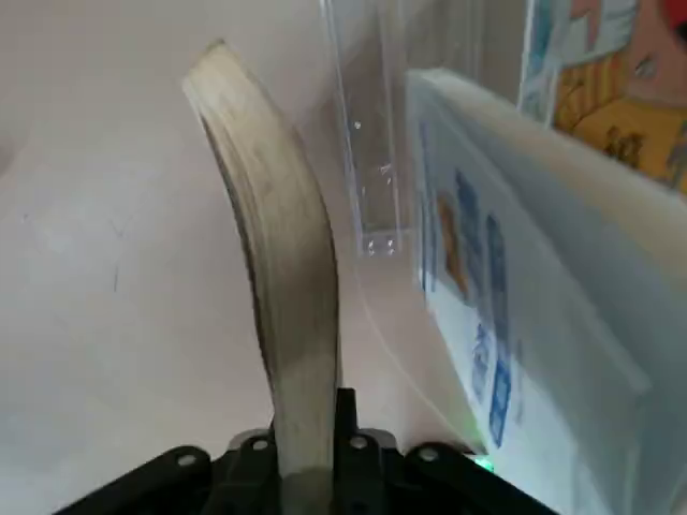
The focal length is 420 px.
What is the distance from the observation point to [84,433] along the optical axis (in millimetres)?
727

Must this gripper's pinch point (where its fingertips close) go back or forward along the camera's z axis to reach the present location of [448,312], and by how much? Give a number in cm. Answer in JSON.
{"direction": "forward", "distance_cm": 11.4}

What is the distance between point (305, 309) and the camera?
0.395 feet

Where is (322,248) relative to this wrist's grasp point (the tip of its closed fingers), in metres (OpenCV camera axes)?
(0.002, -0.058, -0.033)

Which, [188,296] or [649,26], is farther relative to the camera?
[188,296]

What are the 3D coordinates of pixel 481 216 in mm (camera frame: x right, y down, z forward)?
(60, -19, 181)

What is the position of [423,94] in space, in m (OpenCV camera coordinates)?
(0.044, -0.092, 0.232)

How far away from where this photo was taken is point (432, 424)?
0.62m

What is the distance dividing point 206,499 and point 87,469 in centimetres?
94.6

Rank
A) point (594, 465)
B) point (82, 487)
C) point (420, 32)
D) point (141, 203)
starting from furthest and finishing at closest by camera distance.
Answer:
point (82, 487)
point (141, 203)
point (420, 32)
point (594, 465)

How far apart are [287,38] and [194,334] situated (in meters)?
0.38

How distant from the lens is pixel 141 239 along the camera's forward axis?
456 millimetres

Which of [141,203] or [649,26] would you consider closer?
[649,26]

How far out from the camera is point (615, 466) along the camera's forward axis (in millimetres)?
122

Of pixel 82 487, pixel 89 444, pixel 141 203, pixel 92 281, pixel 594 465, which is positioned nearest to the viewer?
pixel 594 465

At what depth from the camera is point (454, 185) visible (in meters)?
0.21

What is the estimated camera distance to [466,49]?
0.32 m

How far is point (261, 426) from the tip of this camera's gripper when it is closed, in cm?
56.6

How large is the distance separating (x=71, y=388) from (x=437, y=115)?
698mm

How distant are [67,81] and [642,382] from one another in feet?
1.46

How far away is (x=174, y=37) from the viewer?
330 millimetres

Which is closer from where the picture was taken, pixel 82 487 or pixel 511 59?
pixel 511 59

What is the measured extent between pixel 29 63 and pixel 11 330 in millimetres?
394

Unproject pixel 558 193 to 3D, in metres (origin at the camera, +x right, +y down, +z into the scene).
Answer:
(0.067, -0.021, 0.129)

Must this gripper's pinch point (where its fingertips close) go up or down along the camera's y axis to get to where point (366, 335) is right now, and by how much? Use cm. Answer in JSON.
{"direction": "down", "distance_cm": 4.0}

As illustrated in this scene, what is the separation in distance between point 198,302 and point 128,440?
402mm

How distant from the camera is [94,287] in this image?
0.51 metres
